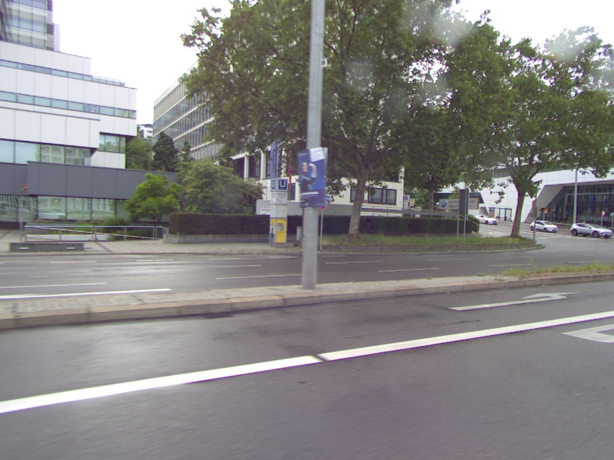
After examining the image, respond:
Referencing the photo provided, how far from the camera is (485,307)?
827cm

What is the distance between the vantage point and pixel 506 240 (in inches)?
1288

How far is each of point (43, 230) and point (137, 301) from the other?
28279mm

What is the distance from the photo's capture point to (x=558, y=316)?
25.0 ft

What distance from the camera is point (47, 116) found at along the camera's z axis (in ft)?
116

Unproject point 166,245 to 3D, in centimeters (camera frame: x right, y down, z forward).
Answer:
(-745, 80, 2296)

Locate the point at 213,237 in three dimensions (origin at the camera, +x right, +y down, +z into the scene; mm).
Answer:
(-5869, 481, 27452)

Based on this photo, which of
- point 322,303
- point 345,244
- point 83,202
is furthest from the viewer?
point 83,202

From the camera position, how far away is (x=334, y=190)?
24498 millimetres

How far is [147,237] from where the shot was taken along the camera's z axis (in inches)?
1114

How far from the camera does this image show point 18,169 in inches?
1370

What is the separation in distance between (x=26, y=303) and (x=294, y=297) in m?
4.37

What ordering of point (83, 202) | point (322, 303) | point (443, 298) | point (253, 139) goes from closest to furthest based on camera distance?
point (322, 303), point (443, 298), point (253, 139), point (83, 202)

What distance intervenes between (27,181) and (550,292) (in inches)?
1344

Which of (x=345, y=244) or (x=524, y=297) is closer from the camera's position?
(x=524, y=297)

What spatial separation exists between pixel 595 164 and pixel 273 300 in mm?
35798

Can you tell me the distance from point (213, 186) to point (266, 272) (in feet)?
72.8

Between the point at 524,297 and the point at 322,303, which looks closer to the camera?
the point at 322,303

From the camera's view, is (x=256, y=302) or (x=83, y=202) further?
(x=83, y=202)

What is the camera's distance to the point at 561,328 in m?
6.75

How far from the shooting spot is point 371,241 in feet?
83.7

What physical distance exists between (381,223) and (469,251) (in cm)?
823

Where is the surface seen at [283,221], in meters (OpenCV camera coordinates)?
(-1.41, -0.47, 25.80)
